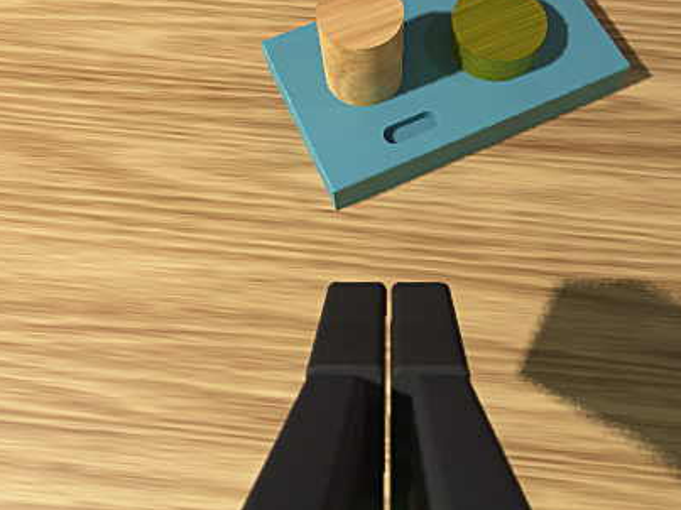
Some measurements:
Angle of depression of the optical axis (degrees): 72 degrees
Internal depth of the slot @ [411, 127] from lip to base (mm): 4 millimeters
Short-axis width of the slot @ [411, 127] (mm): 7 millimeters
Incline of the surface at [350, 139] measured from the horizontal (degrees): 0 degrees
